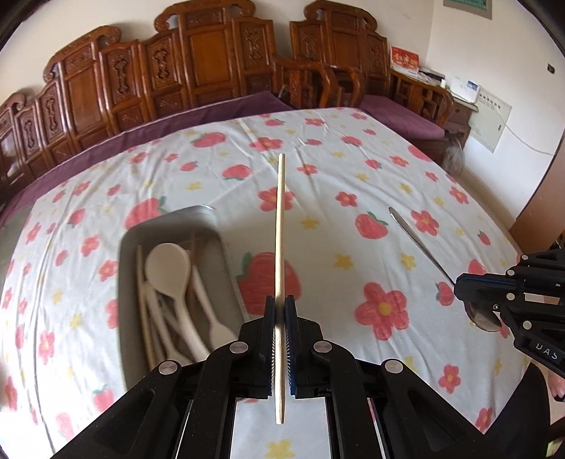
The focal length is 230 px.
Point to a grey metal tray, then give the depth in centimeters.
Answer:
(221,253), 27.3 centimeters

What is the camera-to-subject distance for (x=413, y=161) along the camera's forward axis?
17.74 inches

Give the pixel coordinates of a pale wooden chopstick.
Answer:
(281,231)

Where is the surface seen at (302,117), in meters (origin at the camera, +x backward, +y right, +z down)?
(-0.571, 0.055, -0.307)

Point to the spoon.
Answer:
(418, 242)

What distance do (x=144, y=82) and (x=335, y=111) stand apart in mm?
949

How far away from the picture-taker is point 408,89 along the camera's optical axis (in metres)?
1.085

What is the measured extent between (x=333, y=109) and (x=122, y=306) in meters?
0.718

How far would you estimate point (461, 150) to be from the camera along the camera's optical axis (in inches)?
50.58

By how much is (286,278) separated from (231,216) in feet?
0.402

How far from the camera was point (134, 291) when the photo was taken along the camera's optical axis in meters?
0.209

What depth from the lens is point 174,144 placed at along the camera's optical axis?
478mm

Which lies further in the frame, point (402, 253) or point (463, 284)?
point (402, 253)

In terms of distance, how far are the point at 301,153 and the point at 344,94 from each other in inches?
23.37

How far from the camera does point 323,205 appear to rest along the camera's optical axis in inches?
13.19

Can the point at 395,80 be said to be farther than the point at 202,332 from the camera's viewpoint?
Yes

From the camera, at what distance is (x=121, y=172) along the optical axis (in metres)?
0.412

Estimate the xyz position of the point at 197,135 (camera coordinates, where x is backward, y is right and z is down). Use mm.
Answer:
(-502, -207, -235)

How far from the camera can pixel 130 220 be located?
1.025 feet

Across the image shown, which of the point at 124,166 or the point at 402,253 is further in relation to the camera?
the point at 124,166
